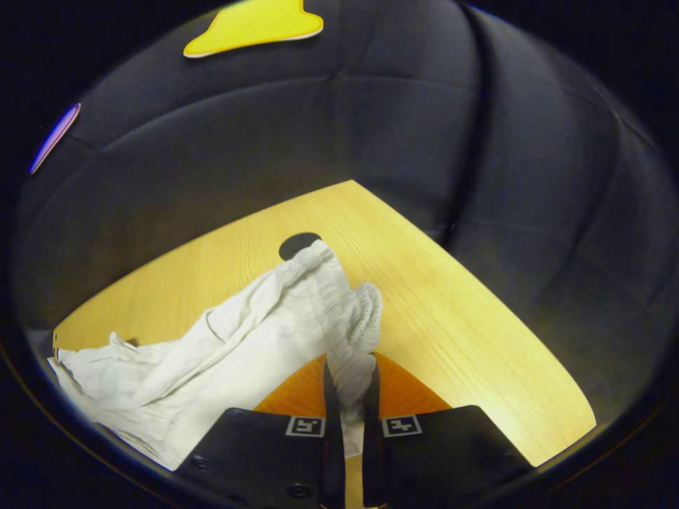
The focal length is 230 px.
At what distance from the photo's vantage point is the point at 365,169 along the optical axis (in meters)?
0.358

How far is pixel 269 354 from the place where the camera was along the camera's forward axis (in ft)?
0.474

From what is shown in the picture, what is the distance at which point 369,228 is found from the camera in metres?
0.267

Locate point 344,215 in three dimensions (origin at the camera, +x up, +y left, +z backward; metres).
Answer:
(0.059, -0.006, -0.300)

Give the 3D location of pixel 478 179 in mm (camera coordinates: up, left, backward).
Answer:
(144, -229, -307)

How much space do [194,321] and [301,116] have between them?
308 mm

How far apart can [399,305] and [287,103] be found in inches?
11.64

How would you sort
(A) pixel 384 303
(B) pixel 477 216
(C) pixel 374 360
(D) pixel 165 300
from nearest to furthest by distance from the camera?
(C) pixel 374 360 → (A) pixel 384 303 → (D) pixel 165 300 → (B) pixel 477 216

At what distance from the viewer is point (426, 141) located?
0.303 metres

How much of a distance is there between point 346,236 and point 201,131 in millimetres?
242

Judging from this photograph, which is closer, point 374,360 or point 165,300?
point 374,360

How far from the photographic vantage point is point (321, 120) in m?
0.264

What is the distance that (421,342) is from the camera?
0.477 feet

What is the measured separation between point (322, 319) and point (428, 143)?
0.334 meters

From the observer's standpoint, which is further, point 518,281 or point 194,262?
point 518,281

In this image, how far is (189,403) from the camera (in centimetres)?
11.0

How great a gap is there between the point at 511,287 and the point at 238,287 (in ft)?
1.583

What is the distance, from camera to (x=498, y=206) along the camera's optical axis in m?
0.308

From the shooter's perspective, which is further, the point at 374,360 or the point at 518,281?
the point at 518,281

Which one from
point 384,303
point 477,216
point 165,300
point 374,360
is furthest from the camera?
point 477,216

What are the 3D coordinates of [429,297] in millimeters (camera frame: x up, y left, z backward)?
(-41, -75, -176)

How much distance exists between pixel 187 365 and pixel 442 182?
0.450m

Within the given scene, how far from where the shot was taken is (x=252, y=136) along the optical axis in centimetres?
24.3
